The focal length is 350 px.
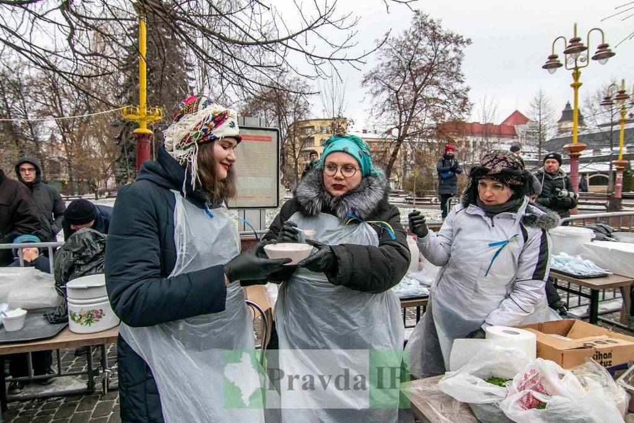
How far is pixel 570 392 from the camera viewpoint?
4.07 feet

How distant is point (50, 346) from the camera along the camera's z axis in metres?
2.02

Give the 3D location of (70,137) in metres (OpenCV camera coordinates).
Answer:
(-9.34, -2.81, 13.28)

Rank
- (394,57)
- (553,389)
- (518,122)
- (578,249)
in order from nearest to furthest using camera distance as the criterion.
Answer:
(553,389) < (578,249) < (394,57) < (518,122)

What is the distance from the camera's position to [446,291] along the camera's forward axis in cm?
238

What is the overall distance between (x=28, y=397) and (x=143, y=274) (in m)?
2.87

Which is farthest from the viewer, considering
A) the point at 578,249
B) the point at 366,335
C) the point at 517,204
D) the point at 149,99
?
the point at 149,99

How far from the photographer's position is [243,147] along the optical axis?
5.32 meters

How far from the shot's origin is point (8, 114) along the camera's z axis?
18.1ft

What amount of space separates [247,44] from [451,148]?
652cm

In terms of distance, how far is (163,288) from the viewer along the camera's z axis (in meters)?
1.27

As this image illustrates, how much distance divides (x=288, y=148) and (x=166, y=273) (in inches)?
538

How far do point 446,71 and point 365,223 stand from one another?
15836 millimetres

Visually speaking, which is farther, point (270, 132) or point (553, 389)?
point (270, 132)

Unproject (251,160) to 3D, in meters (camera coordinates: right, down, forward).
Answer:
(-1.01, -0.78, 5.39)

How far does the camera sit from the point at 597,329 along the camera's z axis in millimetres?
1841

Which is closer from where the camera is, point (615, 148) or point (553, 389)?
point (553, 389)

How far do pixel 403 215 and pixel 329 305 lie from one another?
13.9 m

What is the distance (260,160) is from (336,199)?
3.79 m

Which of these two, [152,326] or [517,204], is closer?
[152,326]

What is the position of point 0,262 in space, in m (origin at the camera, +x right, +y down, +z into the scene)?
(-3.32, 0.53, 3.68)

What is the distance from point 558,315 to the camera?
2541 mm

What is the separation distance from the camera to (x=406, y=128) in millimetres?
15086
